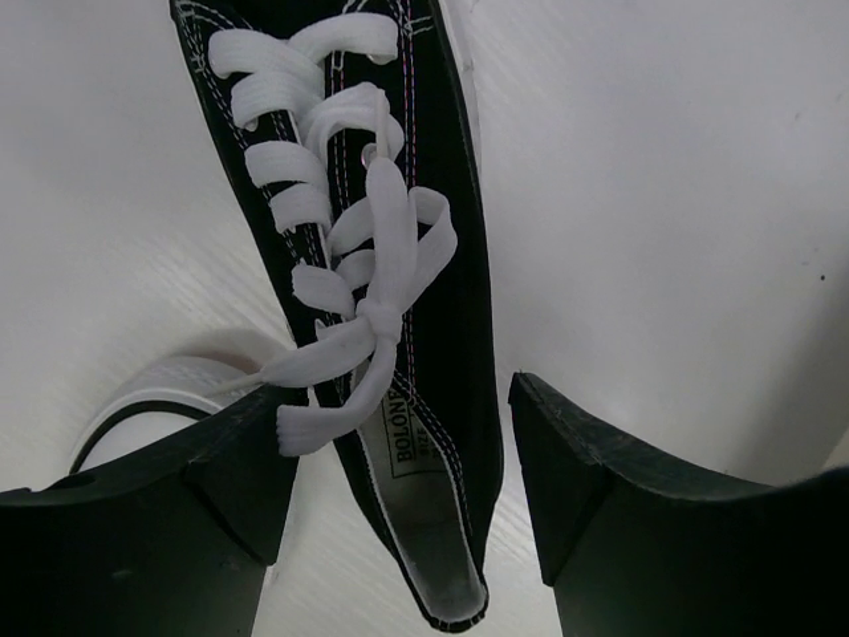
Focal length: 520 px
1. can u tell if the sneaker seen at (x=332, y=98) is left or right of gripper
left
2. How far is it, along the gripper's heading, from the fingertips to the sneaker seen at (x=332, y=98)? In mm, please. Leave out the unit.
54
